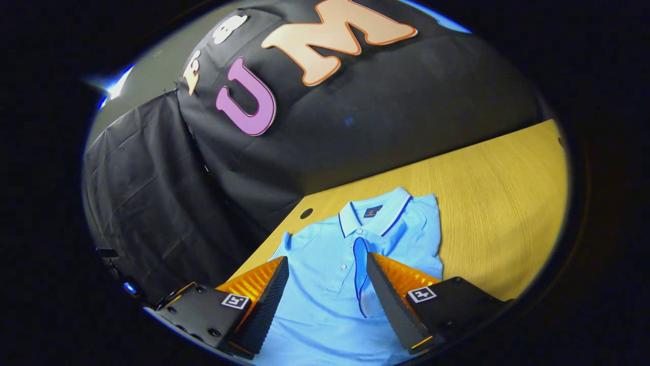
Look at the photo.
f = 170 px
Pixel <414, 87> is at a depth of 26.0 centimetres.
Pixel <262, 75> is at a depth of 35.8 centimetres.
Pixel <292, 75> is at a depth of 34.0 centimetres.
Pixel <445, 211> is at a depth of 22.4 centimetres.
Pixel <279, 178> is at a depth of 63.0 centimetres.
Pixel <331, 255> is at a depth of 29.9 centimetres.
